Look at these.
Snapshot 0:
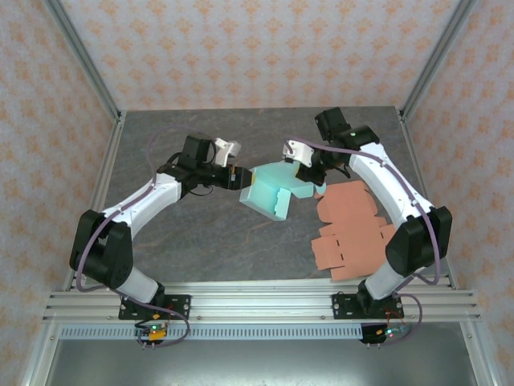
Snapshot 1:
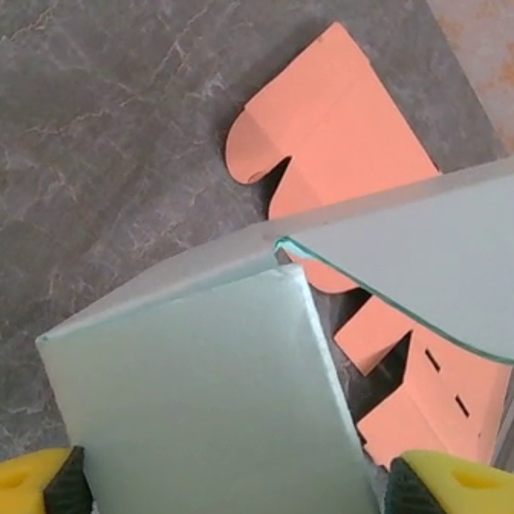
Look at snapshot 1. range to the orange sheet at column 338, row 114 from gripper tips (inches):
13.8
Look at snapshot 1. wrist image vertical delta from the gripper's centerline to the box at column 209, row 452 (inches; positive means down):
-0.3
